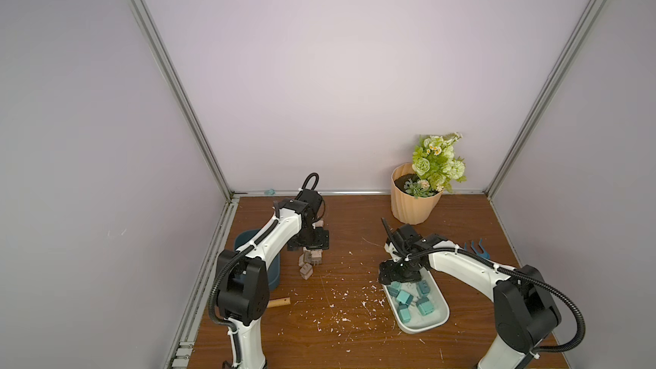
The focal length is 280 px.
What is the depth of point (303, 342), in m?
0.843
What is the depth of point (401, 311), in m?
0.853
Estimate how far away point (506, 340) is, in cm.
50.3
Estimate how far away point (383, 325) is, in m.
0.866
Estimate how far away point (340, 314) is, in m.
0.890
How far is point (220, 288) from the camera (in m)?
0.527
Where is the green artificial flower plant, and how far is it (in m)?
(435, 163), 0.944 m
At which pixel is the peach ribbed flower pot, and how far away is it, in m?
(407, 208), 1.031 m
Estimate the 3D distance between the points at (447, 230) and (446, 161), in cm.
31.9
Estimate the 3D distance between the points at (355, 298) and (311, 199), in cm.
38.1
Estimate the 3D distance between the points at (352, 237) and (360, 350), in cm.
41.4
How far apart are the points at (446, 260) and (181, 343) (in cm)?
83.7
